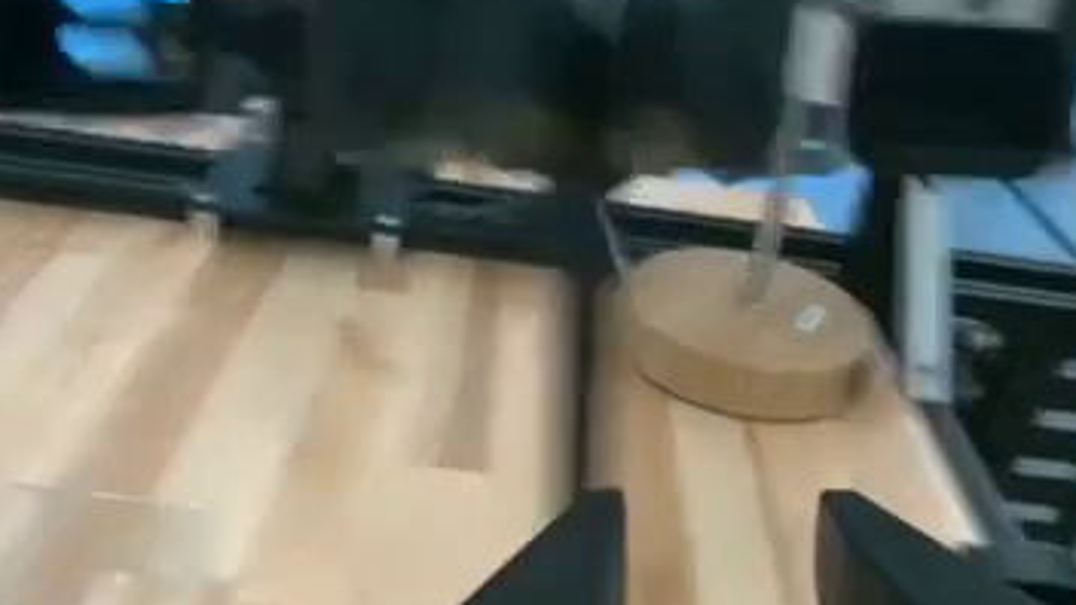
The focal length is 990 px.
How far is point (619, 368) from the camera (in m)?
0.554
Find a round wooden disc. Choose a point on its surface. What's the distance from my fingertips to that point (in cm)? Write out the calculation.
Where the fingertips would meet: pixel (728, 540), depth ≈ 11.0 cm
Round wooden disc: pixel (753, 352), depth ≈ 52.6 cm
Ahead = object depth - fingertip depth = 52.6 - 11.0 = 41.6 cm
Right of the fingertips ≈ 5.2 cm
Down from the fingertips ≈ -2.6 cm
Distance = sqrt(ahead^2 + right^2 + down^2) = sqrt(41.6^2 + 5.2^2 + (-2.6)^2) = 42.0 cm
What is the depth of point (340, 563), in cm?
39.2
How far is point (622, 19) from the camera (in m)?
0.155
